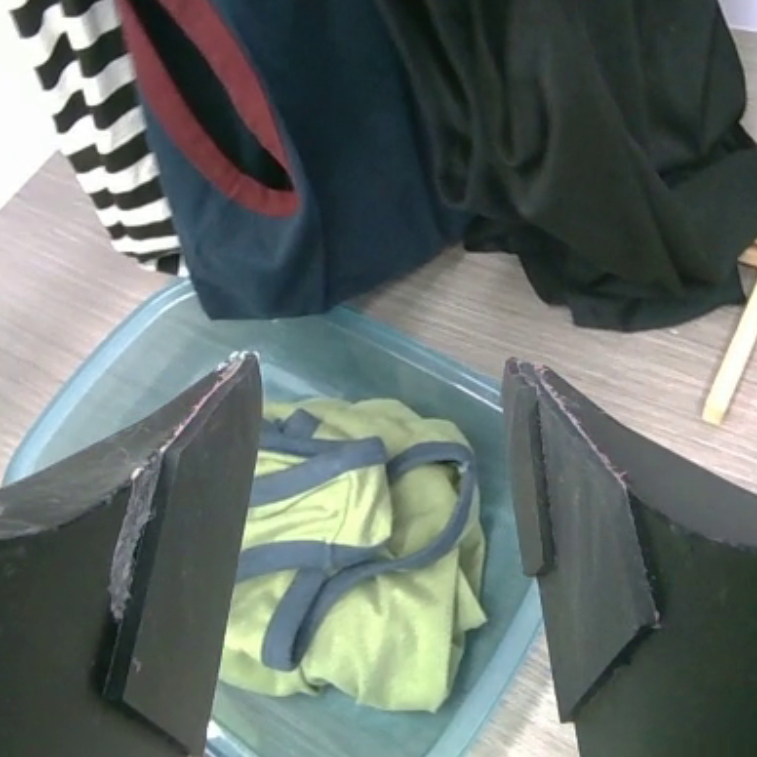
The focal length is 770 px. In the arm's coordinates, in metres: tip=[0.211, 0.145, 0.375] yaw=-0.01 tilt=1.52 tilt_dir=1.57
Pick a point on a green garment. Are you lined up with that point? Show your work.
Green garment: at (358, 572)
Where the gripper would land, going straight down: (550, 697)
Offset right in the picture: about -0.095 m
Offset up in the picture: about 0.056 m
Picture right, in the arm's axes = (cos(yaw), sin(yaw)) = (cos(-0.01), sin(-0.01)) = (1.000, -0.010)
Picture up, in the arm's axes = (-sin(yaw), cos(yaw)) = (0.010, 1.000)
Move = offset right * picture right + offset up * picture up = -0.095 * (1.000, -0.010) + 0.056 * (0.010, 1.000) = (-0.094, 0.057) m
Target = tip + move = (0.211, 0.145) + (-0.094, 0.057) = (0.117, 0.202) m
Length of the move = sqrt((-0.094)^2 + 0.057^2) = 0.110 m
Lined up (within 0.02 m)? 0.110 >= 0.02, so no
